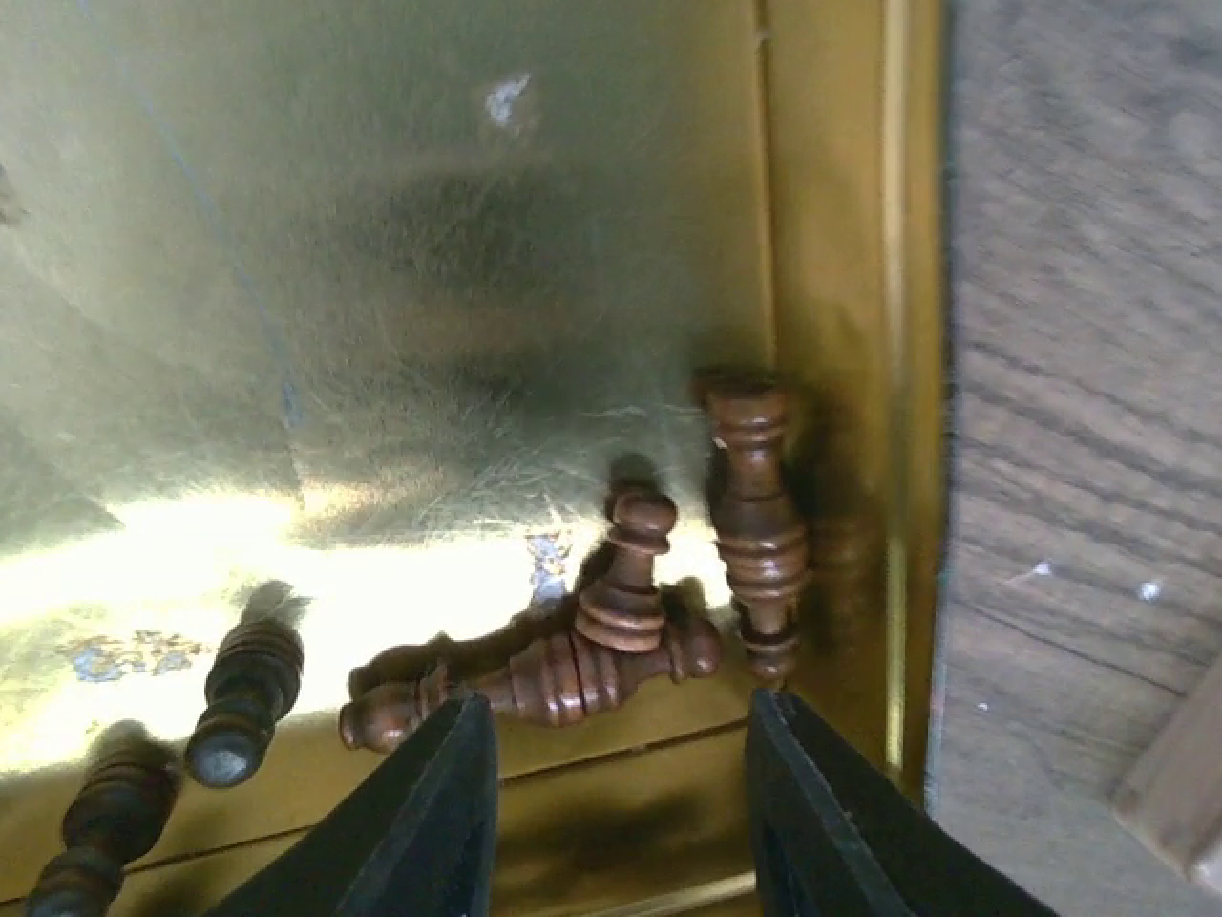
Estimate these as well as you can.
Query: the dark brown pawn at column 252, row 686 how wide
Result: 0.5 inches
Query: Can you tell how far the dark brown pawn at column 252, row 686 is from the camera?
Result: 4.8 inches
